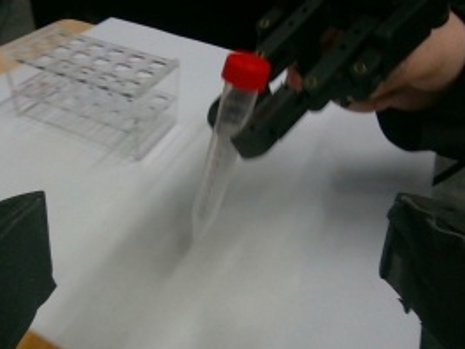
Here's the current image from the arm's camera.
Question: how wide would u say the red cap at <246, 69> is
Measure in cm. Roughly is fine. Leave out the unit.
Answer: 2

